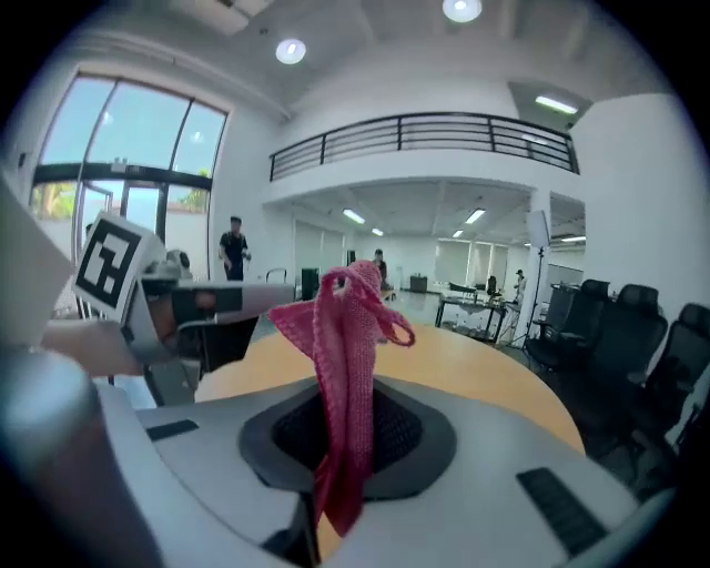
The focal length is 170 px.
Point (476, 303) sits 210.7 cm from the camera.
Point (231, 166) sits 252.4 cm from the camera.
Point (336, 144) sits 259.6 cm from the camera.
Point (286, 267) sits 448.4 cm from the camera.
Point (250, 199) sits 311.6 cm from the camera.
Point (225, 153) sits 231.9 cm from the camera.
